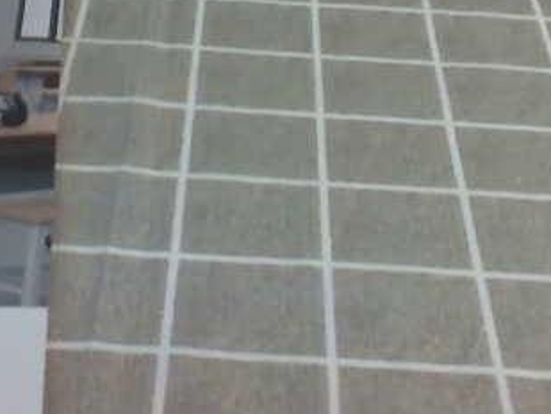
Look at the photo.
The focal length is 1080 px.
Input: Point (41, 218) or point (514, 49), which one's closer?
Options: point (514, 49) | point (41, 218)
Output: point (41, 218)
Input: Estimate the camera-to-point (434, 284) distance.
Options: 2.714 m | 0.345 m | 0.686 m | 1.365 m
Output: 0.345 m
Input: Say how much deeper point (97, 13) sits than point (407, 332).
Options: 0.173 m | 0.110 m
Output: 0.110 m
